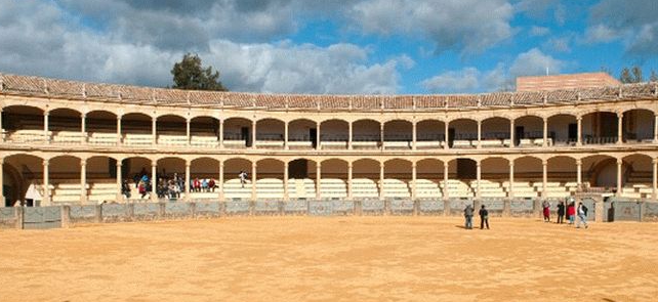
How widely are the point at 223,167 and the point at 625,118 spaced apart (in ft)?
101

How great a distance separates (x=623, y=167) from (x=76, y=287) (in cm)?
3693

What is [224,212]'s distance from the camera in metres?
33.2

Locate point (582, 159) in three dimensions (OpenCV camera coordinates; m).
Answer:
(18.71, 0.60, 38.05)

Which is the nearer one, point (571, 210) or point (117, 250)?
point (117, 250)

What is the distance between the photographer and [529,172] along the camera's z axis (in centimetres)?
4070

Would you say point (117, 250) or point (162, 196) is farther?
point (162, 196)

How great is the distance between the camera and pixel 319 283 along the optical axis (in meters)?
13.3

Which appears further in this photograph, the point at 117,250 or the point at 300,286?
the point at 117,250

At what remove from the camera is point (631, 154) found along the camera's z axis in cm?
3497

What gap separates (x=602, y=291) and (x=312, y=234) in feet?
45.4

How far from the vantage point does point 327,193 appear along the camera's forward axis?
40.6 m

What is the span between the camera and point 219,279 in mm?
13884

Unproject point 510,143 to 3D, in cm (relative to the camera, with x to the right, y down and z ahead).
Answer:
(1390, -55, 3969)

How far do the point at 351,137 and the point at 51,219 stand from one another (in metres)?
21.3

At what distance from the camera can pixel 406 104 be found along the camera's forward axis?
4188cm

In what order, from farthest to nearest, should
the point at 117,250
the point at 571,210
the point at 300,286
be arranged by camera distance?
the point at 571,210, the point at 117,250, the point at 300,286

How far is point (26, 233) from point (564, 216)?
93.5 ft

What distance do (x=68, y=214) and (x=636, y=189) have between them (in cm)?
3544

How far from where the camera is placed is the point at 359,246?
788 inches

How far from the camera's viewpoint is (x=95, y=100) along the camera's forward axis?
1414 inches

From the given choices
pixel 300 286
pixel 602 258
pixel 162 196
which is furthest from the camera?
pixel 162 196

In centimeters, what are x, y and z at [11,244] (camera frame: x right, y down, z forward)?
(-1225, 361, 2113)
